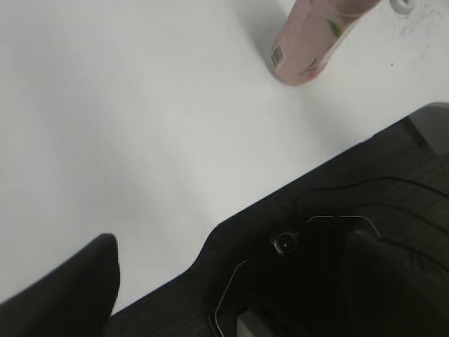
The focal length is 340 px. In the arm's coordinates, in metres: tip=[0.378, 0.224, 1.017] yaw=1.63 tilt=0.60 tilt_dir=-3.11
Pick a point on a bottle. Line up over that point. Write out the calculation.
Bottle: at (317, 26)
Where the gripper would land: (221, 244)
Error right in the image ≈ 0.084 m
Error up in the image ≈ 0.197 m
Image right, in the arm's axes = (cos(yaw), sin(yaw)) = (cos(1.63), sin(1.63)) = (-0.059, 0.998)
Image up, in the arm's axes = (-sin(yaw), cos(yaw)) = (-0.998, -0.059)
Move = error right · image right + error up · image up = 0.084 · (-0.059, 0.998) + 0.197 · (-0.998, -0.059) = (-0.202, 0.072) m
Target = tip + move = (0.378, 0.224) + (-0.202, 0.072) = (0.176, 0.296) m
Length of the move = √((-0.202)² + 0.072²) = 0.214 m
Lined up before the move (within 0.02 m)? 0.214 ≥ 0.02, so no
